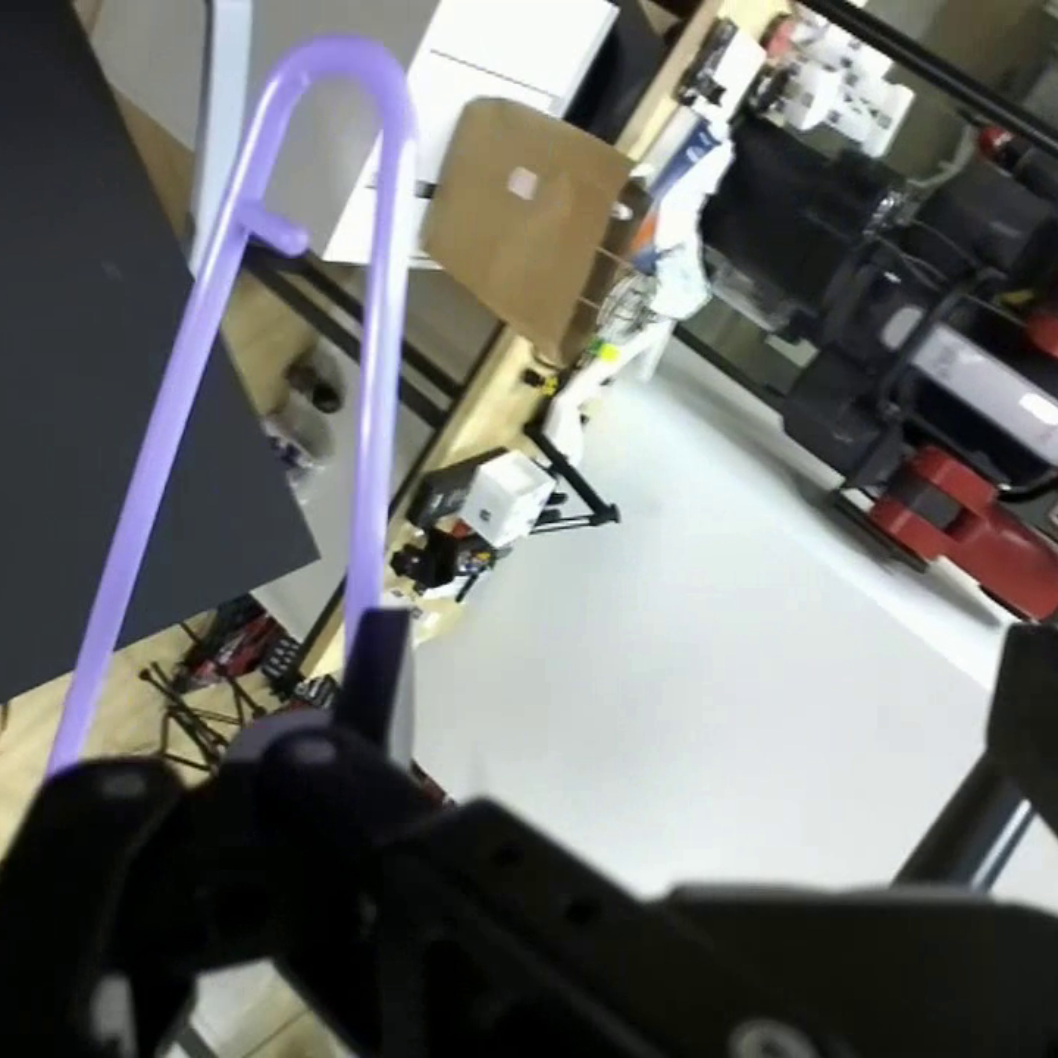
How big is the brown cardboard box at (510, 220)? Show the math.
Physical span ≈ 29.1 cm
Edge pixels: (438, 186), (620, 273)
Apparent span = √((620 − 438)² + (273 − 186)²) = 202 px
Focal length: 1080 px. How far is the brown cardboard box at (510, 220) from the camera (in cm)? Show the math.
Distance from the camera = focal length × physical span ÷ apparent span = 1080 × 29.1 ÷ 202 = 155.6 cm
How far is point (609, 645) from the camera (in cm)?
233.1
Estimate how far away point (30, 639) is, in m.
0.865
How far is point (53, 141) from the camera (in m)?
0.984
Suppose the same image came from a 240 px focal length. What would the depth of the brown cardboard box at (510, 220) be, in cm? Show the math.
Distance from the camera = focal length × physical span ÷ apparent span = 240 × 29.1 ÷ 202 = 34.6 cm
